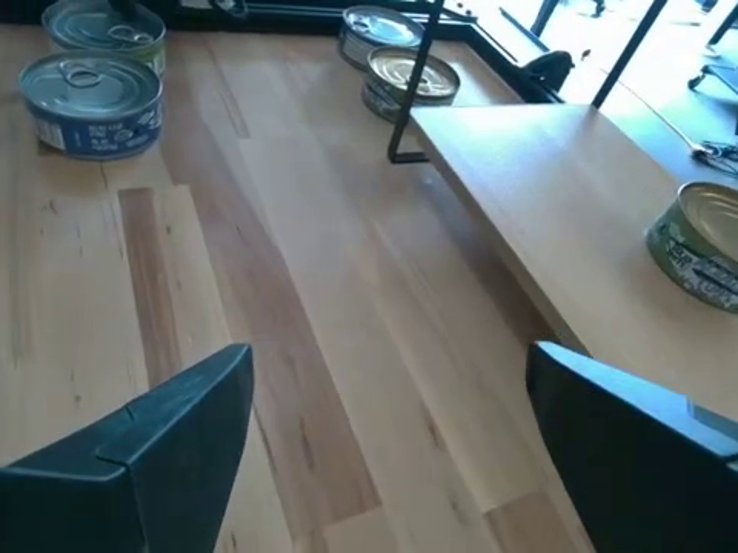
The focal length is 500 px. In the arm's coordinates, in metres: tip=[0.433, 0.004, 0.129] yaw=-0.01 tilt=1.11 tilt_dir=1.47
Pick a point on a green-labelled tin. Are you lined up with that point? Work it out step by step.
Green-labelled tin: at (732, 252)
Where the gripper would land if it went straight down: (312, 539)
Gap right in the image ≈ 0.227 m
Gap up in the image ≈ 0.146 m
Image right, in the arm's axes = (cos(yaw), sin(yaw)) = (cos(-0.01), sin(-0.01)) = (1.000, -0.010)
Image up, in the arm's axes = (-sin(yaw), cos(yaw)) = (0.010, 1.000)
Move = gap right · image right + gap up · image up = 0.227 · (1.000, -0.010) + 0.146 · (0.010, 1.000) = (0.228, 0.144) m
Goal = tip + move = (0.433, 0.004) + (0.228, 0.144) = (0.661, 0.148) m
Length of the move = √(0.228² + 0.144²) = 0.270 m
Lined up (within 0.02 m)? 0.270 ≥ 0.02, so no
